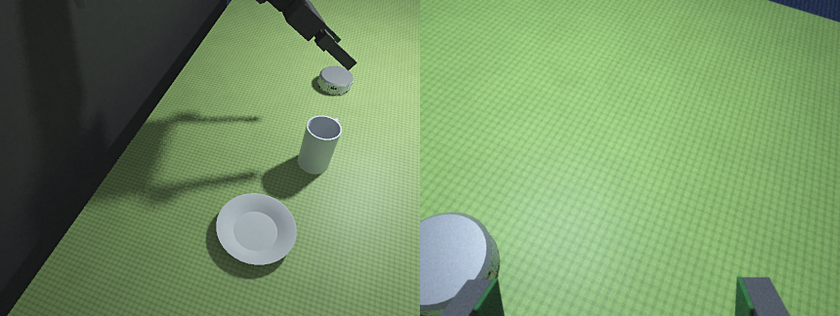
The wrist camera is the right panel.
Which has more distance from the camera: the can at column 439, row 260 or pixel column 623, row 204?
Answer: pixel column 623, row 204
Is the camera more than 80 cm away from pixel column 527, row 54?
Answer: no
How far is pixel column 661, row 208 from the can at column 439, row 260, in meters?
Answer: 0.215
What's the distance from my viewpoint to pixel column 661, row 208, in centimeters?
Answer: 37.5
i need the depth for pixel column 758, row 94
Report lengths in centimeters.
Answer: 48.6
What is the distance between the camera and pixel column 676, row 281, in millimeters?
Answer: 333
